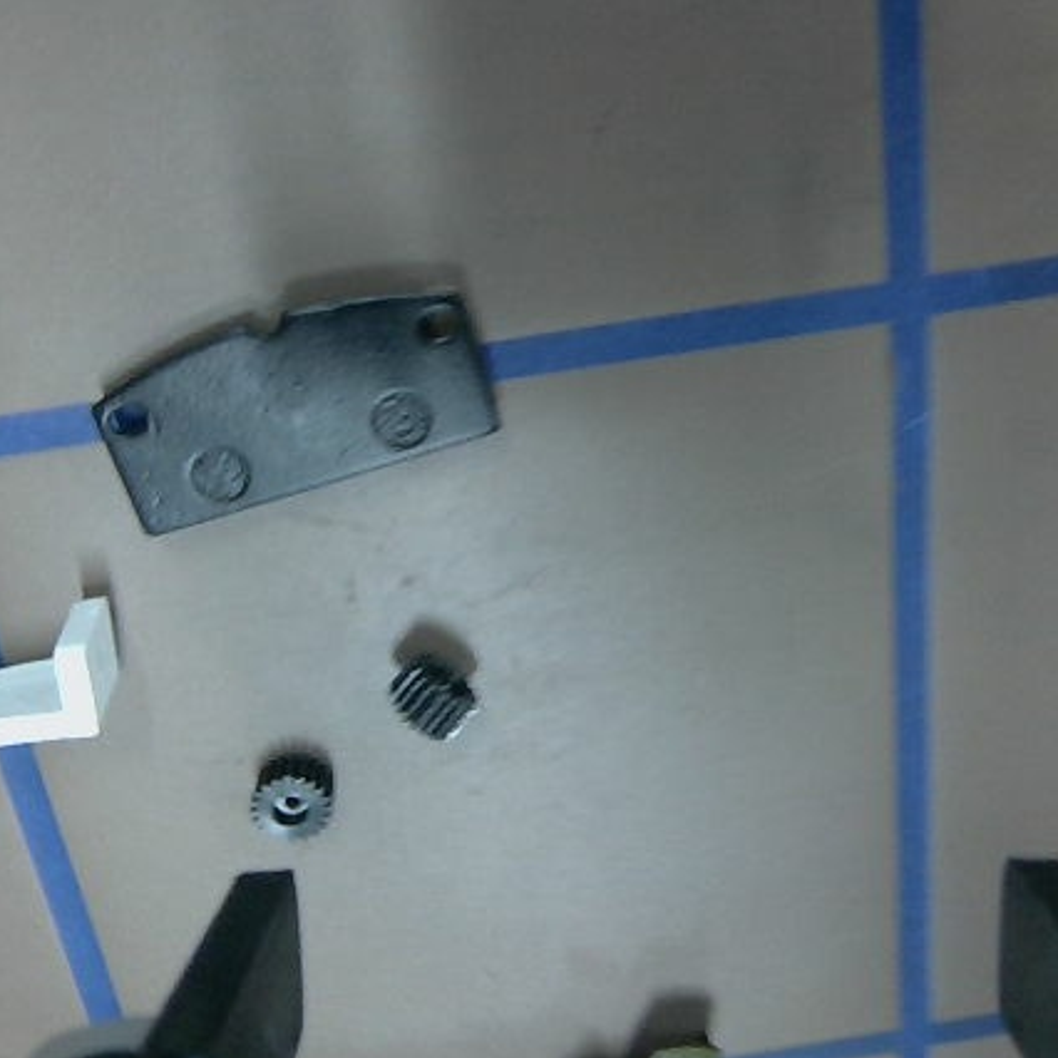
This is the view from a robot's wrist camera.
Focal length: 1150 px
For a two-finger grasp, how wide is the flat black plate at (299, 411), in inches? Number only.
1.6
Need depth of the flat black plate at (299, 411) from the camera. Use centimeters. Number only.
27.3
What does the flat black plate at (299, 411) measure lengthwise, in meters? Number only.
0.093
